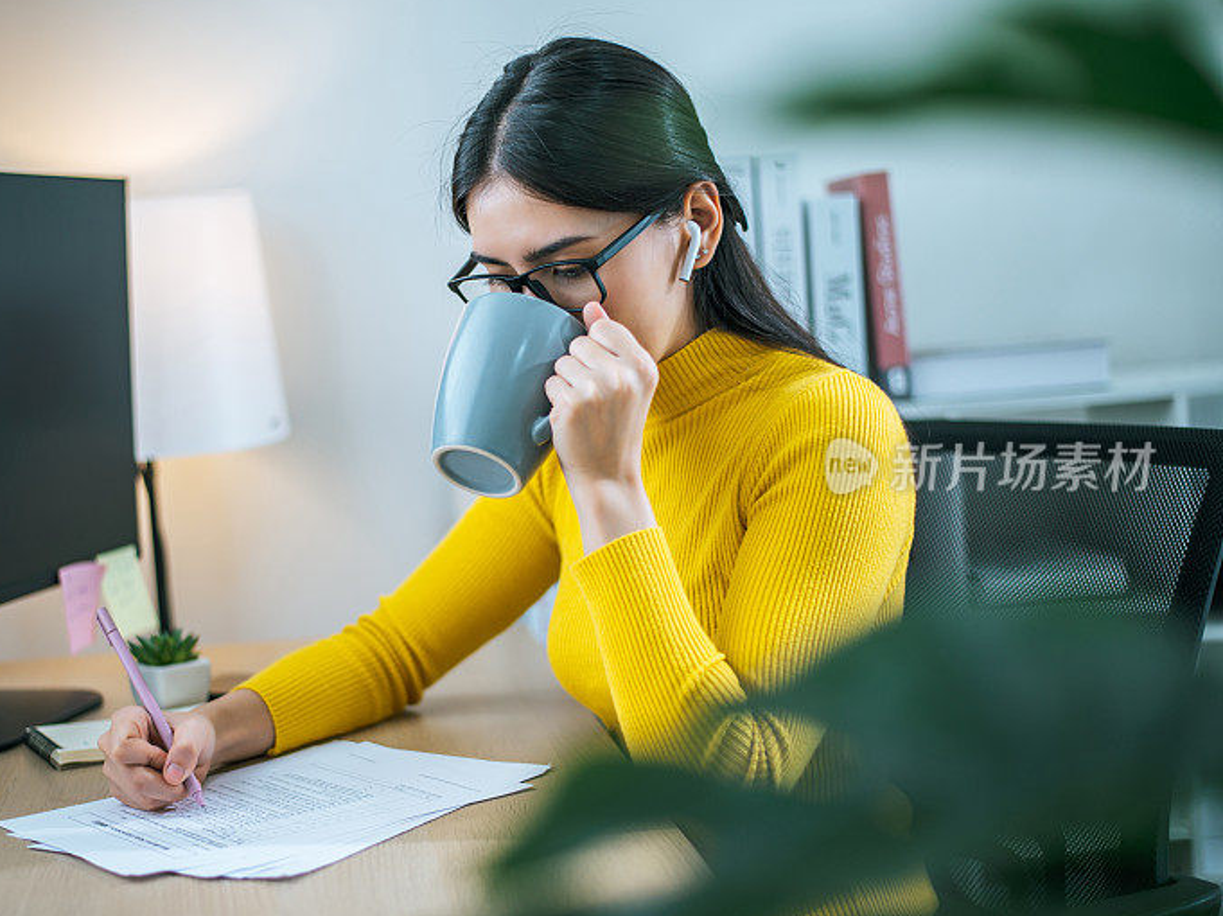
Estimate the actual length of the white paper document at (277,810). Tell me briefly. It's 0.3 m long.
Which object, the book at (880,281) or the black eyeglasses, has more distance to the camera? Tell me briefly. The book, by depth.
The white paper document at (277,810) or the white desk lamp: which one is nearer the camera? Tell me briefly. Should be the white paper document.
